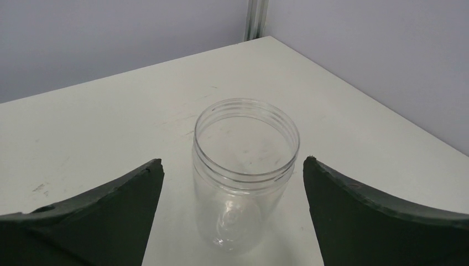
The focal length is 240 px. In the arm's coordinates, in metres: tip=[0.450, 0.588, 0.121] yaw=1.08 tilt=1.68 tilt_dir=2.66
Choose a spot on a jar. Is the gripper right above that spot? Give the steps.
Jar: pixel (246, 135)
Going straight down, the gripper lands at: (225, 231)
Offset right in the image ≈ 0.024 m
Offset up in the image ≈ 0.124 m
Image right, in the arm's axes = (cos(yaw), sin(yaw)) = (cos(1.08), sin(1.08)) = (0.471, 0.882)
Image up, in the arm's axes = (-sin(yaw), cos(yaw)) = (-0.882, 0.471)
Move = offset right × image right + offset up × image up = 0.024 × (0.471, 0.882) + 0.124 × (-0.882, 0.471) = (-0.098, 0.080) m
New position = tip + move = (0.450, 0.588) + (-0.098, 0.080) = (0.352, 0.668) m
Distance to move = √((-0.098)² + 0.080²) = 0.127 m
Lined up (within 0.02 m)? 0.127 ≥ 0.02, so no
